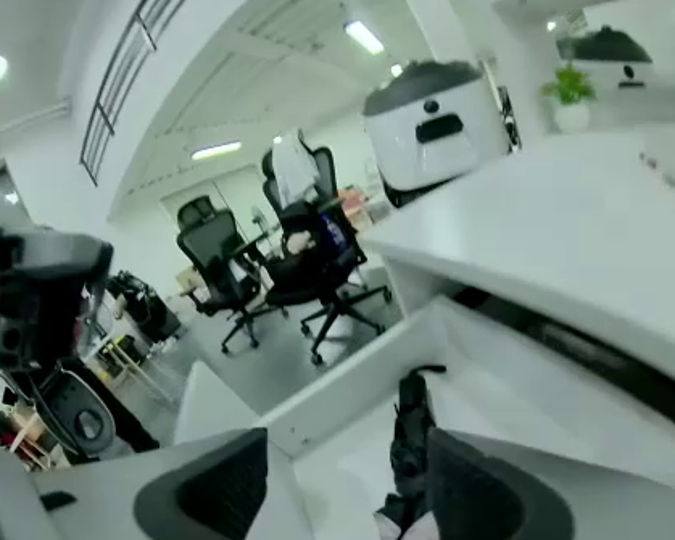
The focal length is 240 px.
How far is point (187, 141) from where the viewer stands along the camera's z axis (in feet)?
11.770

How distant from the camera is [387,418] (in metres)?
0.270

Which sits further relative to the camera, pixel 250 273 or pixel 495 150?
pixel 250 273

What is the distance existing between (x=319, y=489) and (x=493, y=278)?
299 mm

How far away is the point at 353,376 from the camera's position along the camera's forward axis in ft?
0.907

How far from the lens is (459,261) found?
0.481ft

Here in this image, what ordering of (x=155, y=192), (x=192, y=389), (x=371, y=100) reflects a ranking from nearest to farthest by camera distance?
(x=192, y=389)
(x=371, y=100)
(x=155, y=192)

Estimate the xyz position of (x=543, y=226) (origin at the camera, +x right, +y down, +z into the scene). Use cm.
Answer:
(13.4, -3.4, 13.2)

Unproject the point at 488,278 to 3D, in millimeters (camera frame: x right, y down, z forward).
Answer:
(87, 2, 126)

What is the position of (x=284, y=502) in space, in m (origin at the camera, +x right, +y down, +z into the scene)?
(-0.061, 0.243, 0.186)

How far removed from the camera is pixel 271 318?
2173mm

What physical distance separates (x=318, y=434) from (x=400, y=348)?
16.0 centimetres

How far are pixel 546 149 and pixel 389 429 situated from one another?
0.449m

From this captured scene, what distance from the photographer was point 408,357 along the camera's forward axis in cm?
29.6

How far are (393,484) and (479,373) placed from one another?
0.171 meters

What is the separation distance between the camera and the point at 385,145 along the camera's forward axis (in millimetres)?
902

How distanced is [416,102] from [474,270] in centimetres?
88.3

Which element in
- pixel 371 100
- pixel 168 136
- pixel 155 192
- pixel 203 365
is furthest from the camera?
pixel 155 192

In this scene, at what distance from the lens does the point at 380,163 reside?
976 millimetres

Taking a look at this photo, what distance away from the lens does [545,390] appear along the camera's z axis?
6.78 inches

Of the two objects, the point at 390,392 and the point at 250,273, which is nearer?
the point at 390,392

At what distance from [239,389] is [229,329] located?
1.077 meters

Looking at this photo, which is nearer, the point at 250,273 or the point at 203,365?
the point at 203,365
